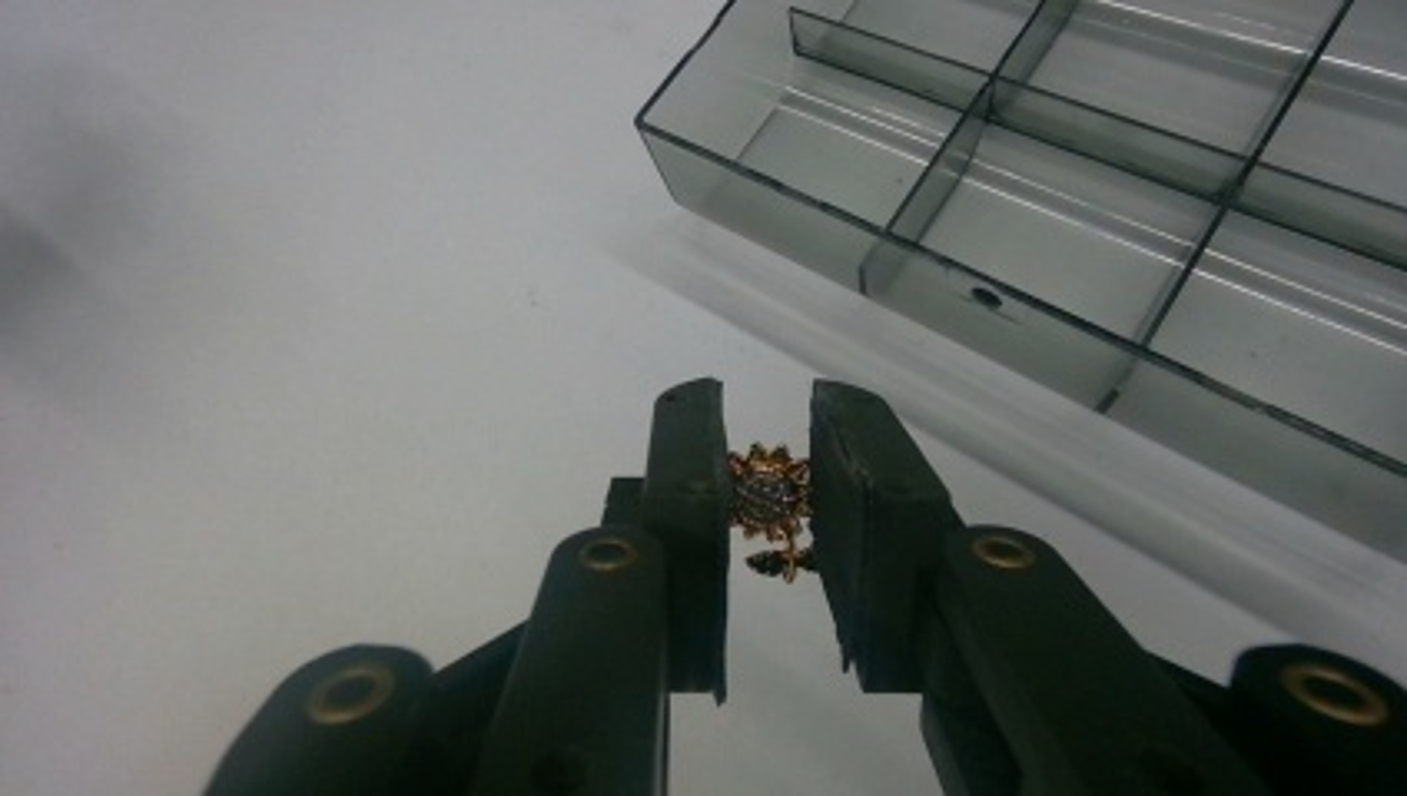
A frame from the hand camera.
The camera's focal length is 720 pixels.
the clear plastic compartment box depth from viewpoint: 17.2 cm
